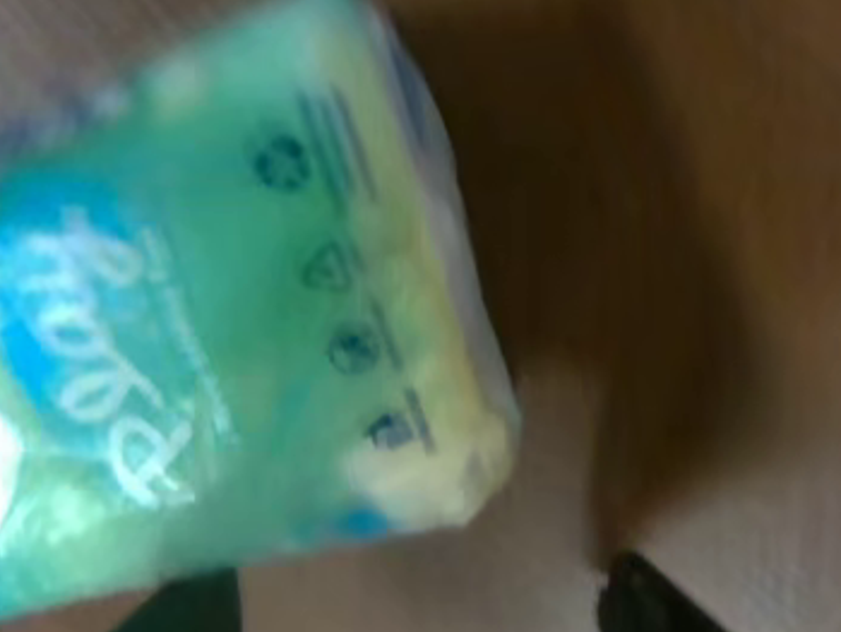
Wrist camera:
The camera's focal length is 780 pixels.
<question>I want to know the distance between the gripper fingertips and the tissue pack @ x=138, y=332. Use inches.</question>
<answer>1.9</answer>
